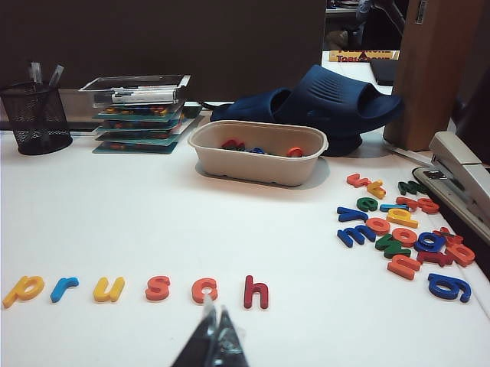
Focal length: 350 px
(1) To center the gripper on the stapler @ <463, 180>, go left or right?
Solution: right
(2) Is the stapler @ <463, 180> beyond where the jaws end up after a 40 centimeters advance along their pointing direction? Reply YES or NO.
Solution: NO.
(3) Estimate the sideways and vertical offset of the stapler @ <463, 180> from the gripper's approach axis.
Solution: 24.1 centimeters to the right, 11.9 centimeters down.
